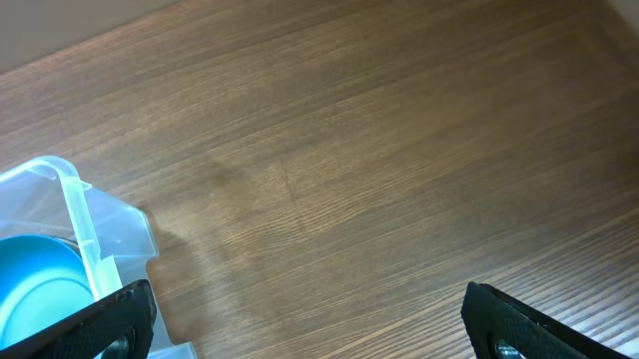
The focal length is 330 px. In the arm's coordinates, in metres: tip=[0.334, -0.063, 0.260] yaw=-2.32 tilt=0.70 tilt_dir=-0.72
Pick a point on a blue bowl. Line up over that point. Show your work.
Blue bowl: pixel (35, 289)
Where the gripper would land: (324, 276)
Gap right in the image ≈ -0.303 m
Gap up in the image ≈ -0.015 m
Image right, in the arm's axes = (cos(yaw), sin(yaw)) = (cos(-2.32), sin(-2.32)) = (-0.681, -0.732)
Image up, in the arm's axes = (-sin(yaw), cos(yaw)) = (0.732, -0.681)
Move = gap right · image right + gap up · image up = -0.303 · (-0.681, -0.732) + (-0.015) · (0.732, -0.681) = (0.195, 0.232) m
Goal = tip + move = (0.334, -0.063) + (0.195, 0.232) = (0.529, 0.169) m
Length of the move = √(0.195² + 0.232²) = 0.303 m
Lined up before the move (within 0.02 m)? 0.303 ≥ 0.02, so no
